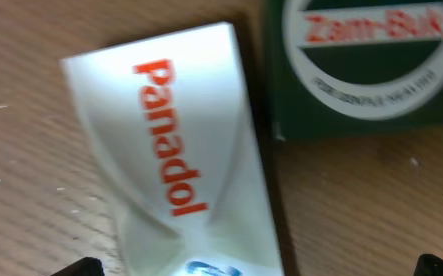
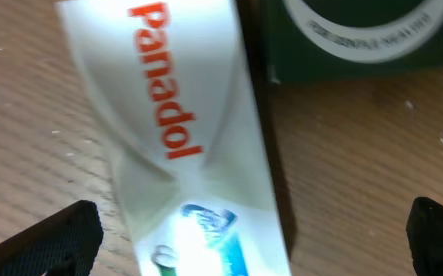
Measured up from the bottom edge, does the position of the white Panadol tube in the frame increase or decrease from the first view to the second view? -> increase
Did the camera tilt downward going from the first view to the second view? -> yes
